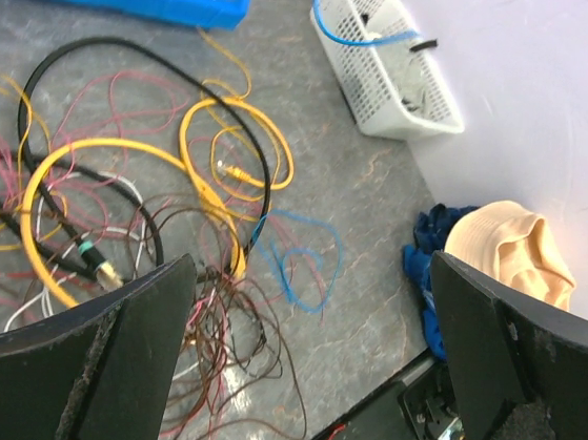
Of pixel 54,33 and pixel 484,78, which lies nearer to the camera?
Pixel 54,33 is closest.

Please verify whether the lens is less than 320 millimeters from pixel 480,104.
No.

What's the range from the camera to pixel 37,147?
344 millimeters from the camera.

what depth is pixel 572,354 at
Its depth is about 65 millimeters.

Looking at this photo, would you say pixel 391,288 is nearer to the camera than pixel 15,200?
No.

How much is the distance from pixel 480,104 to pixel 572,354?
About 825 millimeters, straight-line.

